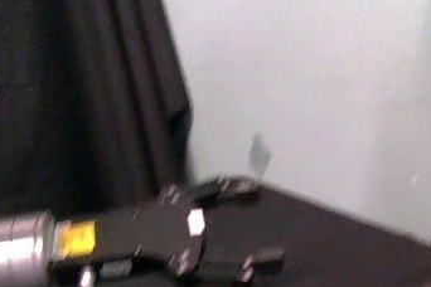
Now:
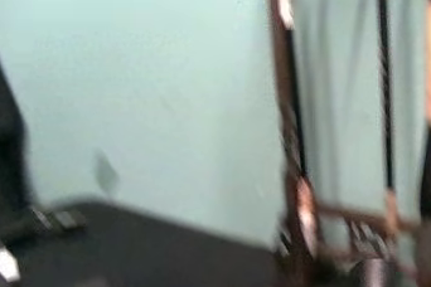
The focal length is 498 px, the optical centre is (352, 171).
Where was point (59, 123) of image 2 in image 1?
[222, 104]
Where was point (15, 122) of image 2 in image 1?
[183, 104]
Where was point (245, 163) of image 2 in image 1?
[401, 149]
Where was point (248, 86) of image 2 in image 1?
[414, 70]
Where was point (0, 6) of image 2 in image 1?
out of view
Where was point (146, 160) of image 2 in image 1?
[300, 142]
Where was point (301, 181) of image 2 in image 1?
out of view
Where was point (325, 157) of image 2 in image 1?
out of view
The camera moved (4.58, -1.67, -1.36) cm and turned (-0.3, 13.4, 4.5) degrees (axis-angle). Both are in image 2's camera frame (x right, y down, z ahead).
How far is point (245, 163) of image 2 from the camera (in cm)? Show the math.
In image 1: (401, 149)
Lens distortion: small
Corrected for the turn = (401, 149) rotated by (0.3, -13.4, -4.5) degrees = (282, 147)
Shift in x = 282 - 245 = 37 px
Pixels from centre = 282 - 352 = -70 px
Depth = (focal length × move right - pixels from centre × move ahead) / shift = (498 × 4.58 - (-70) × (-1.36)) / 37 = (2280.84 - 95.2) / 37 = 2185.64 / 37 = 59.1 cm
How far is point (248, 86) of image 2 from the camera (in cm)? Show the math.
In image 1: (414, 70)
Lens distortion: small
Corrected for the turn = (414, 70) rotated by (0.3, -13.4, -4.5) degrees = (289, 67)
Shift in x = 289 - 248 = 41 px
Pixels from centre = 289 - 352 = -63 px
Depth = (focal length × move right - pixels from centre × move ahead) / shift = (498 × 4.58 - (-63) × (-1.36)) / 41 = (2280.84 - 85.68) / 41 = 2195.16 / 41 = 53.5 cm
